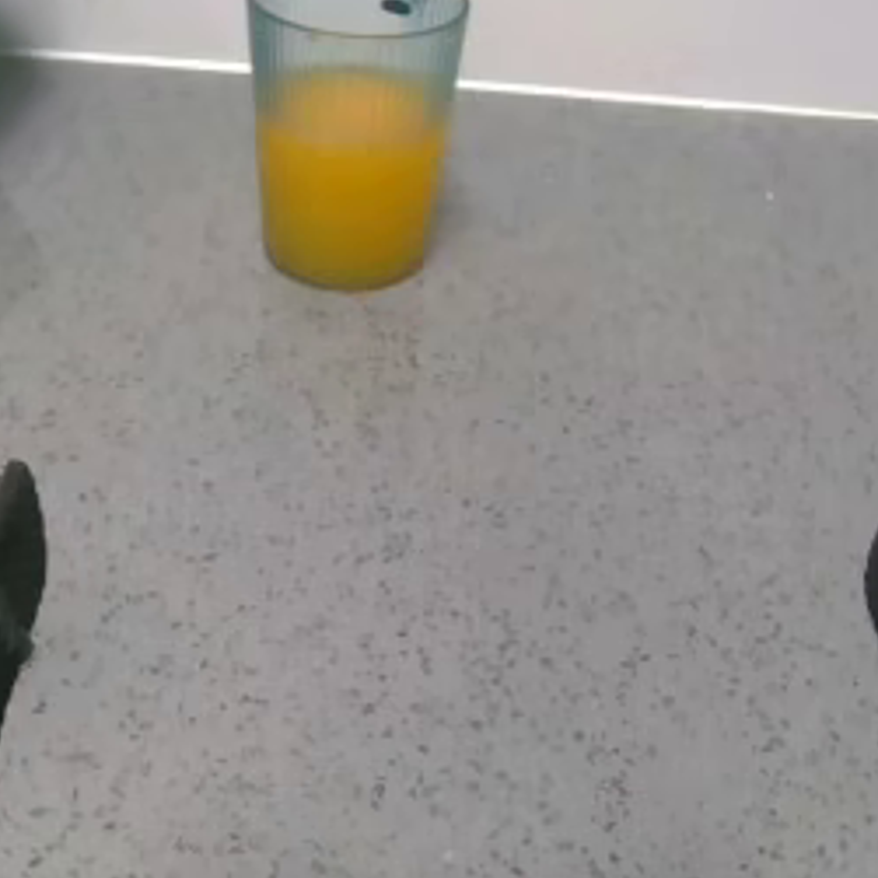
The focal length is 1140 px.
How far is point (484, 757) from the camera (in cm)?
31.6
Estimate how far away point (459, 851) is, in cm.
29.5
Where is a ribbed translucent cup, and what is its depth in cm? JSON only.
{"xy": [372, 75], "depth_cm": 41.5}
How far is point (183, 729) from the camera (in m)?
0.318
